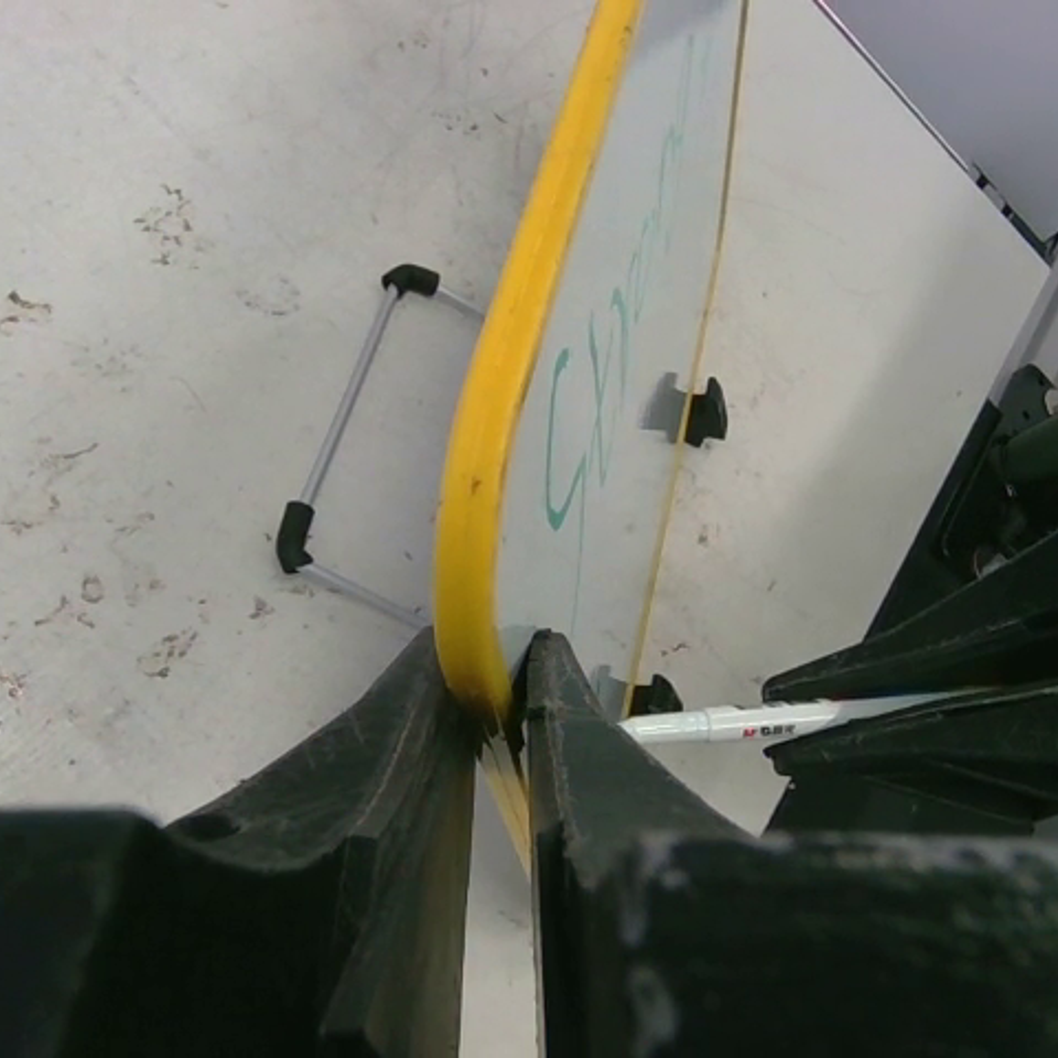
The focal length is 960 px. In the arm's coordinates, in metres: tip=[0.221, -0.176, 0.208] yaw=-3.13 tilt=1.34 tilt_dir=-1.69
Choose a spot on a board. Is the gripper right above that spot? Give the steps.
Board: at (536, 375)
Spot straight below the gripper: (495, 649)
Offset right in the image ≈ -0.017 m (measured in the arm's xy plane; from this camera angle, the point appears right of the landing spot)
Offset up in the image ≈ 0.019 m
Image right, in the arm's axes = (cos(yaw), sin(yaw)) = (cos(-3.13), sin(-3.13)) = (-1.000, -0.012)
Image up, in the arm's axes = (-sin(yaw), cos(yaw)) = (0.012, -1.000)
Move = offset right × image right + offset up × image up = -0.017 × (-1.000, -0.012) + 0.019 × (0.012, -1.000) = (0.017, -0.019) m
Target = tip + move = (0.221, -0.176) + (0.017, -0.019) = (0.238, -0.195) m
Length of the move = √(0.017² + (-0.019)²) = 0.025 m
Lined up (within 0.02 m)? 0.025 ≥ 0.02, so no
